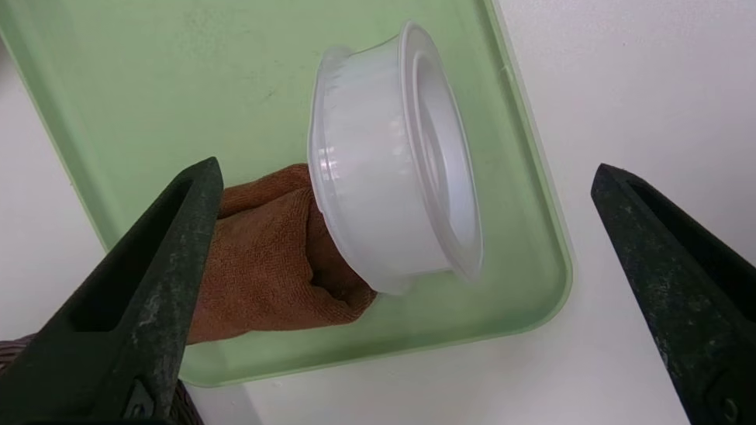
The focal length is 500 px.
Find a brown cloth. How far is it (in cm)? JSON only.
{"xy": [265, 260], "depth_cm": 22.3}
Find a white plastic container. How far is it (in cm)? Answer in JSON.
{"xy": [390, 157], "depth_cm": 16.1}
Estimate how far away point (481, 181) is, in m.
0.254
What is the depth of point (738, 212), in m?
0.229
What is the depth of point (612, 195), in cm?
11.4
